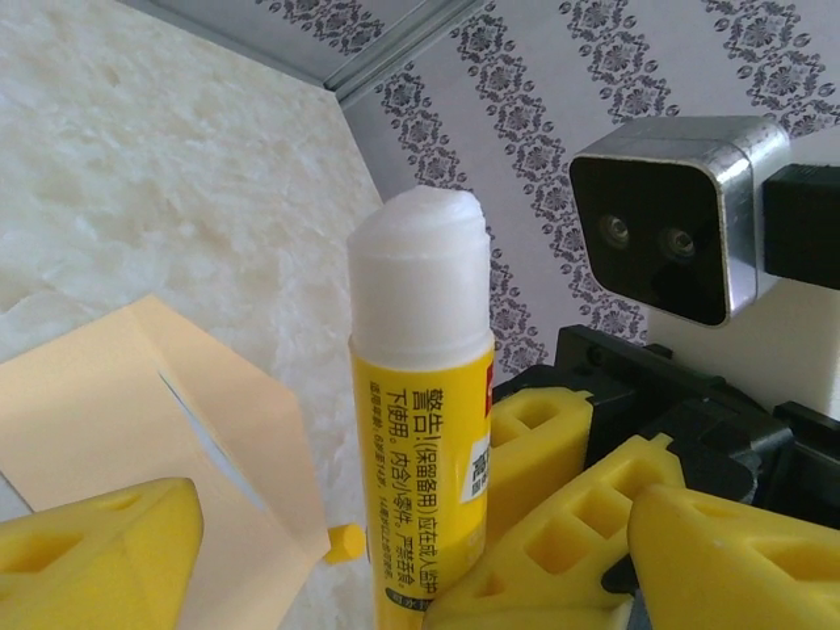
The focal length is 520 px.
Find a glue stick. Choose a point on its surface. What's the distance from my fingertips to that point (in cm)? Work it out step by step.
Where the fingertips would meet: at (415, 507), depth ≈ 9.4 cm
Glue stick: at (421, 340), depth ≈ 7.9 cm
Ahead = object depth − fingertip depth = 7.9 − 9.4 = -1.5 cm
Right of the fingertips ≈ 0.1 cm
Down from the fingertips ≈ -3.1 cm
Straight-line distance = √(ahead² + right² + down²) = √((-1.5)² + 0.1² + (-3.1)²) = 3.4 cm
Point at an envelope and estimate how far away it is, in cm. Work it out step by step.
Location: (135, 399)
Edges: (35, 349), (310, 570)
Span in the image = √((310 − 35)² + (570 − 349)²) = 353 px
Actual span ≈ 22.6 cm
Depth = focal length × actual span / span in the image = 520 × 22.6 / 353 = 33.3 cm
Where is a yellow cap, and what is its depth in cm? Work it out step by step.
Location: (345, 537)
Edges: (340, 526), (347, 561)
Span in the image = √((347 − 340)² + (561 − 526)²) = 36 px
Actual span ≈ 2.5 cm
Depth = focal length × actual span / span in the image = 520 × 2.5 / 36 = 36.1 cm
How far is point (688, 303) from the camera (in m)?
0.122
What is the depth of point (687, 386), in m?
0.134
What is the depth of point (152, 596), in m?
0.080
